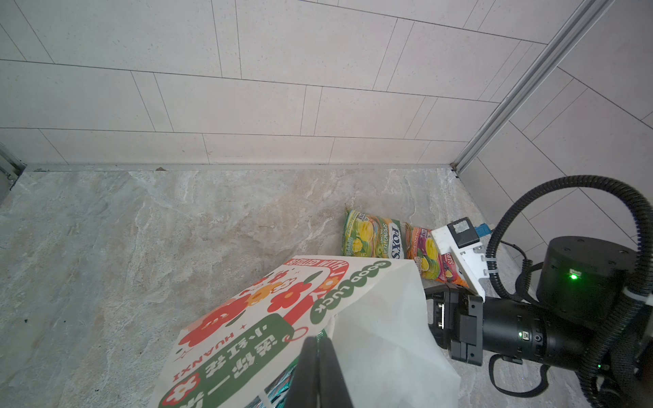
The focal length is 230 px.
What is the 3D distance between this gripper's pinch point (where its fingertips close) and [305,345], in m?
0.010

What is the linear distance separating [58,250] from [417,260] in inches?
27.19

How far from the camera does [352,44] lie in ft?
1.496

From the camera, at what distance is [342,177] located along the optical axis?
63.6cm

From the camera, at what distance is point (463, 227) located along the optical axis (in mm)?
276

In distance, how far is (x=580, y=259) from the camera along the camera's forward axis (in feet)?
0.644

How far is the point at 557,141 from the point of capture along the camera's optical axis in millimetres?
539

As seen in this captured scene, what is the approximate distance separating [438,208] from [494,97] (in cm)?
31.4

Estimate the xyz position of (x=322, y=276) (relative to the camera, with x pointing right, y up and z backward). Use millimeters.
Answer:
(7, -54, -219)

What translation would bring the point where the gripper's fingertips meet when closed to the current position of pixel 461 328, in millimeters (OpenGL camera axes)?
(155, -58, -145)

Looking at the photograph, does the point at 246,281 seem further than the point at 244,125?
No

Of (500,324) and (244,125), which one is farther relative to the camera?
(244,125)

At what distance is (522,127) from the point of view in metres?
0.607

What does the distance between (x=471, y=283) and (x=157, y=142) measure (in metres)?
0.661

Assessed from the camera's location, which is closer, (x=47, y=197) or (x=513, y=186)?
(x=47, y=197)

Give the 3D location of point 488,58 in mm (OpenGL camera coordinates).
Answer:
(403, 346, -528)

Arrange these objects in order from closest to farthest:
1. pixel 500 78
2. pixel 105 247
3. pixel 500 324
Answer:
pixel 500 324
pixel 105 247
pixel 500 78

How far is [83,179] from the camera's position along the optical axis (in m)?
0.498

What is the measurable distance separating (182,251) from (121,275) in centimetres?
10.0

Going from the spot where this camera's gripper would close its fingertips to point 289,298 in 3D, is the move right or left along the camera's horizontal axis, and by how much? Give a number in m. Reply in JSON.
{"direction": "left", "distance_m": 0.023}

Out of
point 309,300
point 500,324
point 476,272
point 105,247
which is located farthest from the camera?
point 105,247

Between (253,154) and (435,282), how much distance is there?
535 mm

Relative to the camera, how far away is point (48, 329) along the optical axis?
13.63 inches

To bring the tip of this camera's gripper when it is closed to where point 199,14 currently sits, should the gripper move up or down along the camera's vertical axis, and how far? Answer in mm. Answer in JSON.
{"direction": "up", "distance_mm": 368}

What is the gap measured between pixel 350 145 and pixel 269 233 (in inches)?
13.36

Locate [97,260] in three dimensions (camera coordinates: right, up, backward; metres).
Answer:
(-0.396, -0.072, -0.411)

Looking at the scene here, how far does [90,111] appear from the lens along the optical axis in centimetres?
45.7
